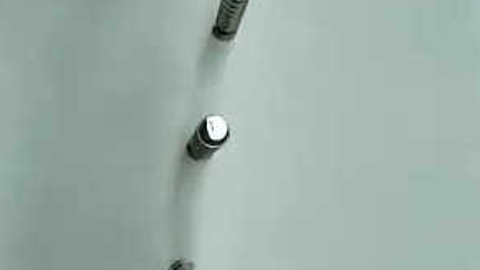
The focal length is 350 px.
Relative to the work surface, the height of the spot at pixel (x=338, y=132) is zero inches.
